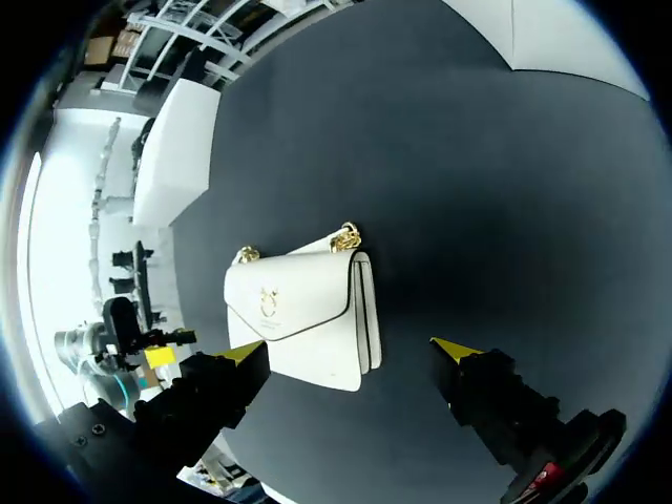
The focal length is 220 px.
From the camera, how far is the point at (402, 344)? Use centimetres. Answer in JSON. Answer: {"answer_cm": 21.8}
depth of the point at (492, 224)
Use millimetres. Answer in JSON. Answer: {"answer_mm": 171}
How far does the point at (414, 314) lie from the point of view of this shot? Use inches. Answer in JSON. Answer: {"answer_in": 8.3}
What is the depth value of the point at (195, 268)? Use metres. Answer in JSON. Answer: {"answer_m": 0.448}
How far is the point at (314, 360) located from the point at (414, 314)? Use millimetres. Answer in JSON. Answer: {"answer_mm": 109}
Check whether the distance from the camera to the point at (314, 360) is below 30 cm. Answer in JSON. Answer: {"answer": true}
